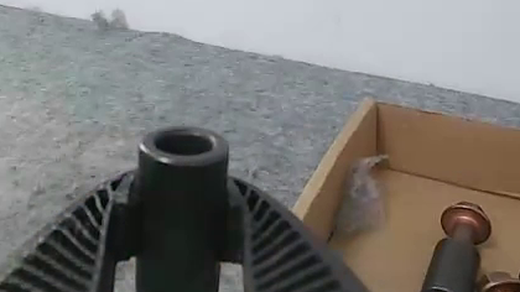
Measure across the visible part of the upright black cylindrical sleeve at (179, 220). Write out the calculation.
Real size ≈ 2.0 cm
Endpoints: (135, 220), (228, 220)
Apparent size = 228 - 135 = 93 px
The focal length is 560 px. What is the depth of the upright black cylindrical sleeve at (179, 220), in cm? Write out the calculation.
Depth = focal length · real size / apparent size = 560 · 2.0 / 93 = 12.0 cm
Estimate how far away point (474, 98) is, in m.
0.428
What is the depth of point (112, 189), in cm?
12.0
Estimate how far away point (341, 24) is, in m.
0.468
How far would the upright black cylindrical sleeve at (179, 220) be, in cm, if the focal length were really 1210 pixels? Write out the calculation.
Depth = focal length · real size / apparent size = 1210 · 2.0 / 93 = 26.0 cm
